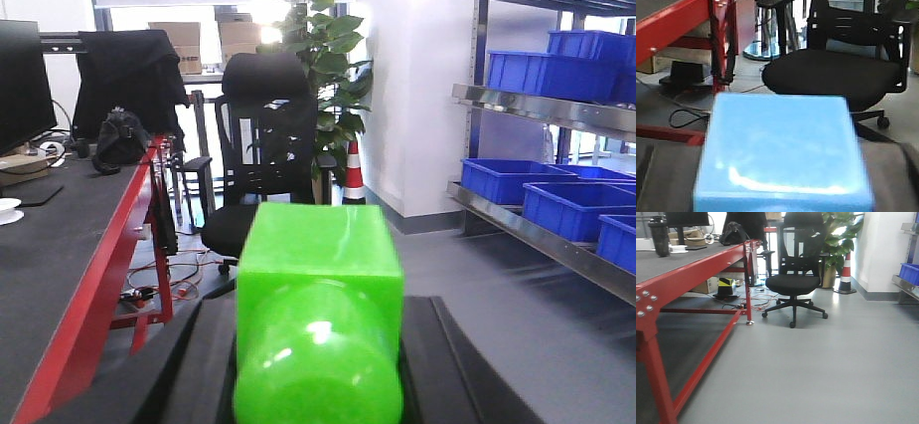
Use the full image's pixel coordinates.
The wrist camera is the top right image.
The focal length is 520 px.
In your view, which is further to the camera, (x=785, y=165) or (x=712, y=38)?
(x=712, y=38)

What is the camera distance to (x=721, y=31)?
1.906m

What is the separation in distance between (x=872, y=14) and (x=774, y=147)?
2139mm

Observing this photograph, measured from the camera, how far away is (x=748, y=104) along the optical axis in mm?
104

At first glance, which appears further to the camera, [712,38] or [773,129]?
[712,38]

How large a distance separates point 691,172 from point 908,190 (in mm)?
40

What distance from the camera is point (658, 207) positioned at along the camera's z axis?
0.299 ft

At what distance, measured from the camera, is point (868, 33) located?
2.190 meters

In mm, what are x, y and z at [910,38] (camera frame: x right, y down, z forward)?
(500, -256, 1943)

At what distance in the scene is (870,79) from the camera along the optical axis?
194.2 cm

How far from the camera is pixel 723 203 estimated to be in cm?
8.3

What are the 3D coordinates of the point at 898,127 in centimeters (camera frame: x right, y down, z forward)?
(56.1, 9.4, 243.8)

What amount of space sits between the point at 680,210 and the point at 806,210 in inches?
0.89

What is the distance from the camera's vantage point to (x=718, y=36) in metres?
1.888

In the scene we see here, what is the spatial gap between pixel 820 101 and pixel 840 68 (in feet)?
6.413

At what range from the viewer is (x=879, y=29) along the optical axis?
2147 mm
